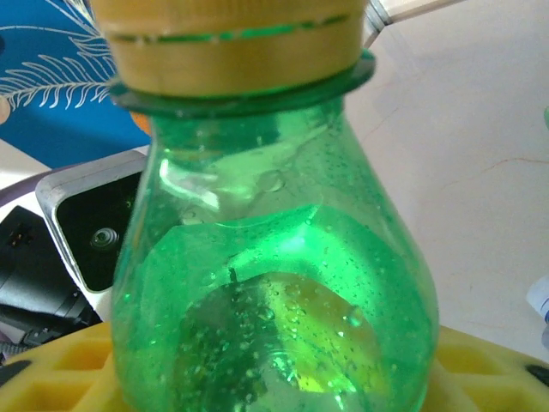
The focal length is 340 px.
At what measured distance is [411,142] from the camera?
444 mm

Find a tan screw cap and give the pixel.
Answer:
[232, 43]

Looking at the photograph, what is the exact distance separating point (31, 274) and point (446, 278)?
1.033 ft

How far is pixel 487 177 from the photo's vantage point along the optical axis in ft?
1.096

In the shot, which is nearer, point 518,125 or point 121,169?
point 121,169

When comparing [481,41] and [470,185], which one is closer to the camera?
[470,185]

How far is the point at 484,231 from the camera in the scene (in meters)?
0.305

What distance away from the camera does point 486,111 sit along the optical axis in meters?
0.381

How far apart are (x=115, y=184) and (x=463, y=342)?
0.114 m

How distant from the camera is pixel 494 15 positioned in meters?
0.467

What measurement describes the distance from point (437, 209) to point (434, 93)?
0.198 meters

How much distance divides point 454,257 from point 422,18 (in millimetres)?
499

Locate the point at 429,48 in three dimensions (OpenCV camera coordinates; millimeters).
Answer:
(251, -253, 536)

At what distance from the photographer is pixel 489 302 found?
10.62 inches

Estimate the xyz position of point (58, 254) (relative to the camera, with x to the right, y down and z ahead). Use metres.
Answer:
(-0.114, 0.026, 0.178)

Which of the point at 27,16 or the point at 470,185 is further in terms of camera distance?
the point at 27,16

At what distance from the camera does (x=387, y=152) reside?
46.7cm

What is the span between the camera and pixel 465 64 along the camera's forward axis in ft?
1.483
